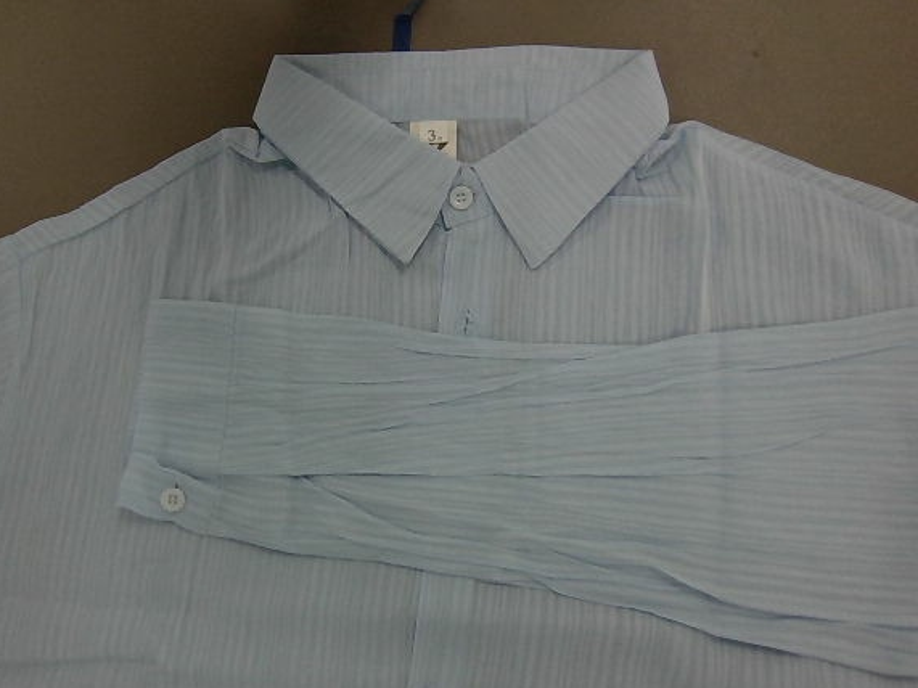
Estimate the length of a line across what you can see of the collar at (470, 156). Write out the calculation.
Physical span ≈ 18.2 cm
Opposite edges: (286, 156), (639, 156)
Span in pixels = 639 − 286 = 353 px
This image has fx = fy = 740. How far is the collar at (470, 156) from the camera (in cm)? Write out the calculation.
Depth = focal length × physical span ÷ span in pixels = 740 × 18.2 ÷ 353 = 38.2 cm
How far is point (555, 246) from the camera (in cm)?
37.7
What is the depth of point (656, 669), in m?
0.341
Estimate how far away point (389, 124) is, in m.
0.396
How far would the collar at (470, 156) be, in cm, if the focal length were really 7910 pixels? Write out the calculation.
Depth = focal length × physical span ÷ span in pixels = 7910 × 18.2 ÷ 353 = 407.8 cm
